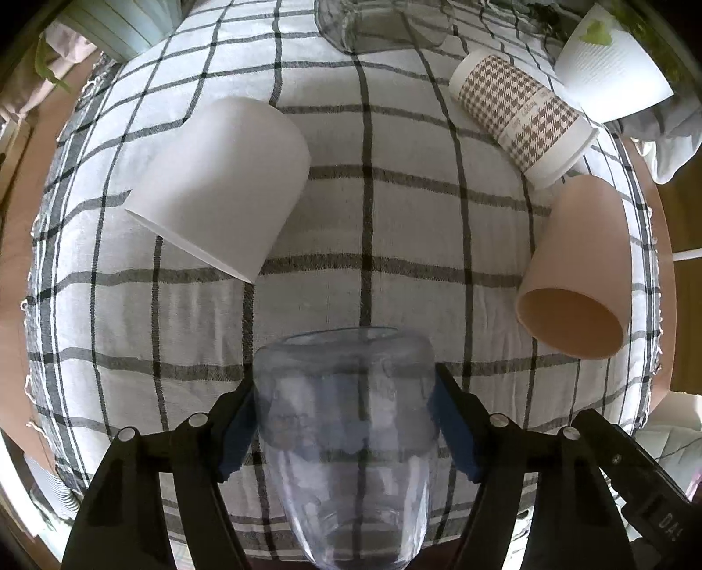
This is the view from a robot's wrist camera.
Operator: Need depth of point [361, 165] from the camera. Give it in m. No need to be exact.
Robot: 0.14 meters
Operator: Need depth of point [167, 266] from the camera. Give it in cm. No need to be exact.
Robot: 13 centimeters
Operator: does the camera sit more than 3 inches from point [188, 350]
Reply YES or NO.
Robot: YES
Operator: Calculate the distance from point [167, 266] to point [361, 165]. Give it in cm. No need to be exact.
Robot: 12 centimeters
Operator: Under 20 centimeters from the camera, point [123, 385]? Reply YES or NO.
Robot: YES
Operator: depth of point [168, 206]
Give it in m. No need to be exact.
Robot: 0.07 meters
